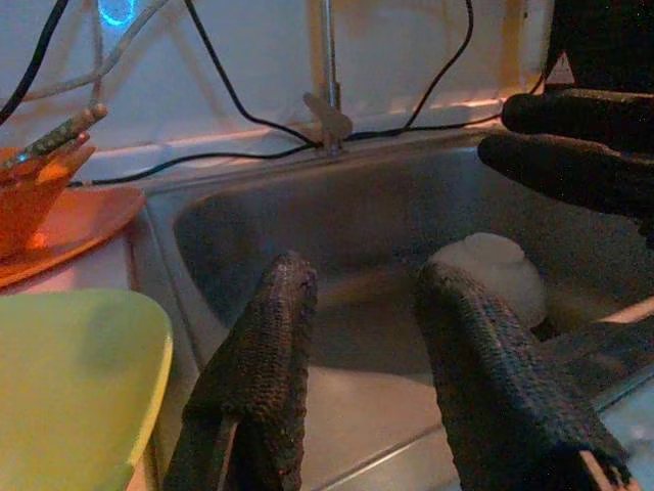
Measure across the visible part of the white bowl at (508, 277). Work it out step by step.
Physical span ≈ 12.8 cm
Endpoints: (456, 242), (546, 302)
Apparent span = √((546 − 456)² + (302 − 242)²) = 108 px
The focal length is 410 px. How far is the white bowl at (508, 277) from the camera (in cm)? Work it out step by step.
Distance from the camera = focal length × physical span / apparent span = 410 × 12.8 / 108 = 48.6 cm
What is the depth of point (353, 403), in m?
0.151
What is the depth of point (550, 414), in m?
0.056
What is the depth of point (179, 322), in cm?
20.8
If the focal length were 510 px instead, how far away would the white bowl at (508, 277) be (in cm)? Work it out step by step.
Distance from the camera = focal length × physical span / apparent span = 510 × 12.8 / 108 = 60.4 cm
